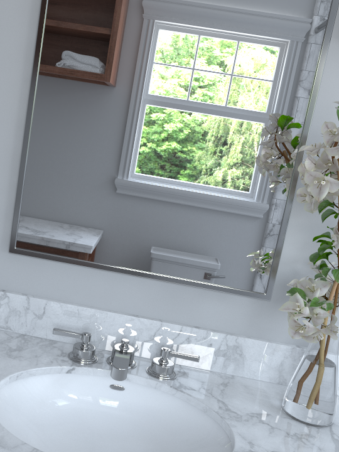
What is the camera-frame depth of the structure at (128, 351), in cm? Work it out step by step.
Edge pixels: (69, 359), (198, 356)
Physical size across the view ≈ 32.9 cm
Apparent size = √((198 − 69)² + (359 − 356)²) = 129 px
Focal length ≈ 560 px
Depth = focal length × physical size ÷ apparent size = 560 × 32.9 ÷ 129 = 142.8 cm
